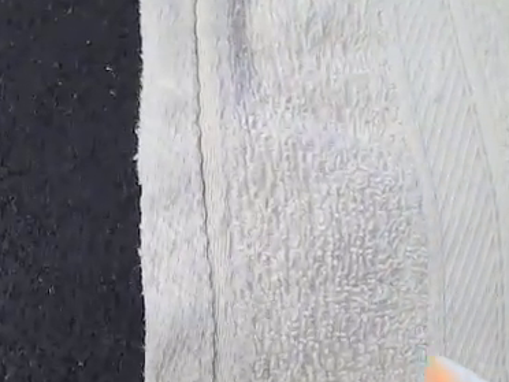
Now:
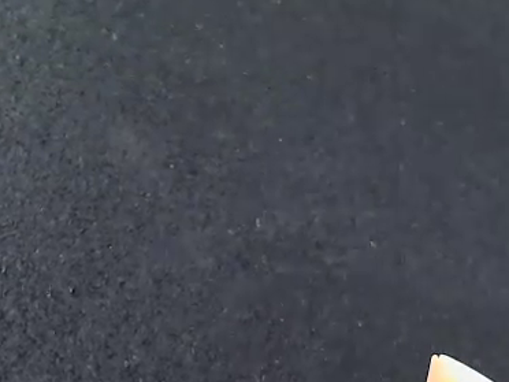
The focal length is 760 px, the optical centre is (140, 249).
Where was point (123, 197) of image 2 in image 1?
out of view
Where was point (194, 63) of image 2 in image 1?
out of view
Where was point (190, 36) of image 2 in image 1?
out of view
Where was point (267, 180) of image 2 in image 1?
out of view
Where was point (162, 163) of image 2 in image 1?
out of view
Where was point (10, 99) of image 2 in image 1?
out of view
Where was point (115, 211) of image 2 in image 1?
out of view
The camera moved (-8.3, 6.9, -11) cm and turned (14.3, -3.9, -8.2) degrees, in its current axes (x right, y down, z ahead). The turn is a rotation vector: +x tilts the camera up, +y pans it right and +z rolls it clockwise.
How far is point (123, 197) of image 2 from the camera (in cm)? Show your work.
Same point in image 1: out of view, so can't triangulate
Estimated depth ≈ 25.5 cm
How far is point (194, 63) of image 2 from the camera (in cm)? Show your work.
Same point in image 1: out of view, so can't triangulate
Estimated depth ≈ 28.3 cm
